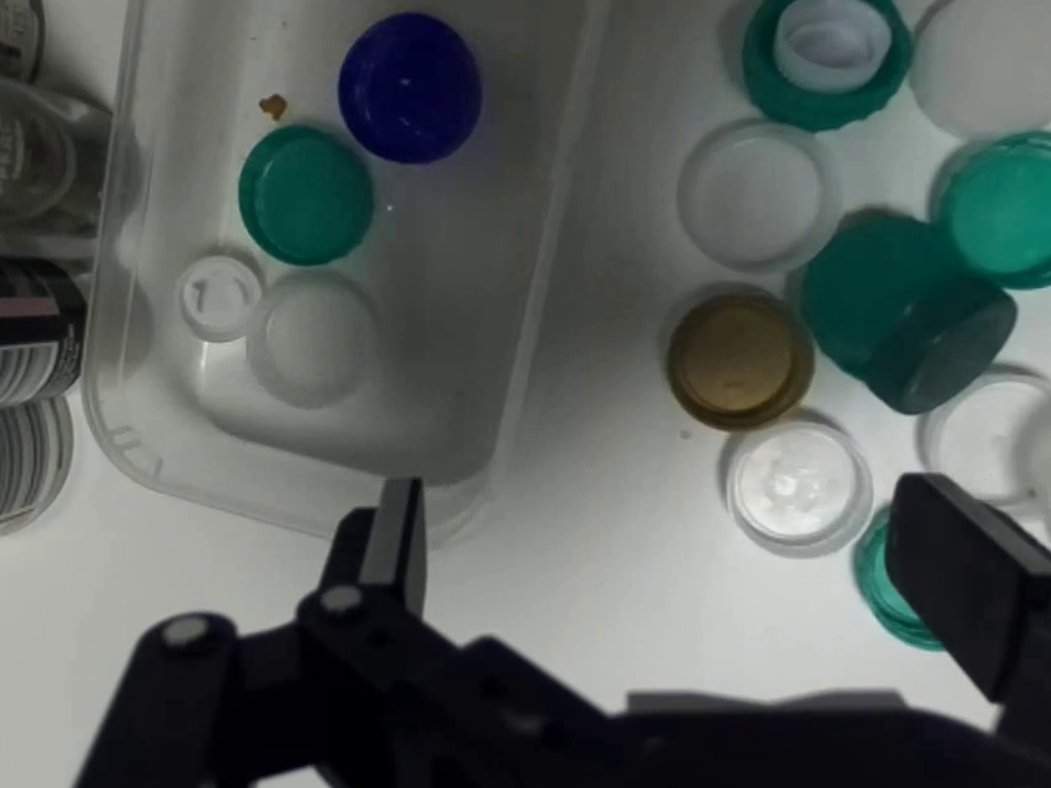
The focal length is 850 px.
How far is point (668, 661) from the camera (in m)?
0.26
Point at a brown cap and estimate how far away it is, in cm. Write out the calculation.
Pixel: (741, 359)
Edges: (674, 397), (802, 324)
Apparent span = √((802 - 674)² + (397 - 324)²) = 147 px
Actual span ≈ 4.0 cm
Distance = focal length × actual span / apparent span = 850 × 4.0 / 147 = 23.1 cm
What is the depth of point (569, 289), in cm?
25.3
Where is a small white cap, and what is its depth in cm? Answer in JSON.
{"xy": [220, 297], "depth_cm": 26.4}
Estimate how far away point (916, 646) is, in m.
0.24
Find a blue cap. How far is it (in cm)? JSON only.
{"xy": [409, 86], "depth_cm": 24.4}
